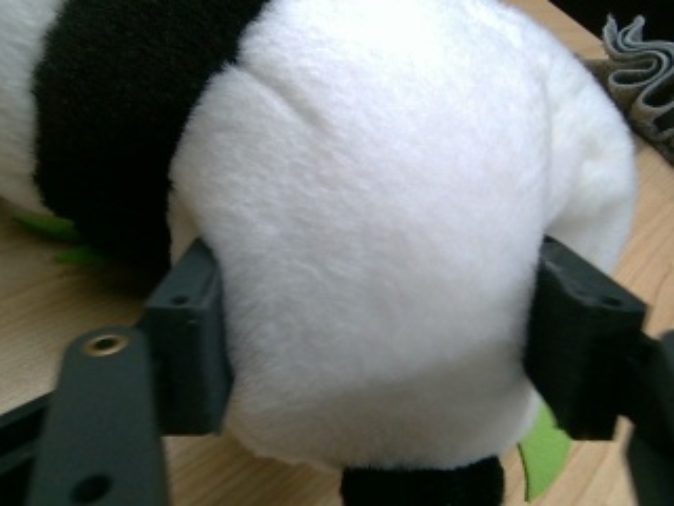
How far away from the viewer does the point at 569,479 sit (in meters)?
0.17

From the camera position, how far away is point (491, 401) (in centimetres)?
8.6

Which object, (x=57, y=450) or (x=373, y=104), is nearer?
(x=57, y=450)

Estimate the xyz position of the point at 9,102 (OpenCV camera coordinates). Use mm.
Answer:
(-67, -31, 91)

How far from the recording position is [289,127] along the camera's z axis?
7.5 centimetres

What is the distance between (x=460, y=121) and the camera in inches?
3.00

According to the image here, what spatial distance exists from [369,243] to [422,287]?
0.037 ft

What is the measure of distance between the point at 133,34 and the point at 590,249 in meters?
0.11

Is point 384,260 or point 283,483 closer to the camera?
point 384,260

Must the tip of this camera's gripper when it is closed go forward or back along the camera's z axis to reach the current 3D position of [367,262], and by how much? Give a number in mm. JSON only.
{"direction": "back", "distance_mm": 38}

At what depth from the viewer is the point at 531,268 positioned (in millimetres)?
82

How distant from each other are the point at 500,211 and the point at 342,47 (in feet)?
0.12

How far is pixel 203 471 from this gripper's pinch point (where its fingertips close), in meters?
0.07

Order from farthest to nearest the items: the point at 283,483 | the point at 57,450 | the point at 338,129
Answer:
the point at 283,483
the point at 338,129
the point at 57,450

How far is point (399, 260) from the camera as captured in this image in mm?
74

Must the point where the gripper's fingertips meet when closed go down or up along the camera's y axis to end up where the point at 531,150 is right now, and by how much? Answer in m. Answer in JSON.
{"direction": "up", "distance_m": 0.024}

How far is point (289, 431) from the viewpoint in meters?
0.08

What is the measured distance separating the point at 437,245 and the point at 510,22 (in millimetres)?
51

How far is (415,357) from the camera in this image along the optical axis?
3.06 inches

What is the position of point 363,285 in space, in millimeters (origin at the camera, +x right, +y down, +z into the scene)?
(4, 5, 76)

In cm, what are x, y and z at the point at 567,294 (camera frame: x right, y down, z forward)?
(3.6, 0.6, 7.2)

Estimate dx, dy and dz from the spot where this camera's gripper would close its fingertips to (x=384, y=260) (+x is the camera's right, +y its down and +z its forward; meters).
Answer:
(0.001, -0.005, -0.038)

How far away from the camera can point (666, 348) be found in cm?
6.5

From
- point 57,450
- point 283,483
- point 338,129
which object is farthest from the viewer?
point 283,483

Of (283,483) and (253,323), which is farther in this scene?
(283,483)

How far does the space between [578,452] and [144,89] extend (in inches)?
7.65
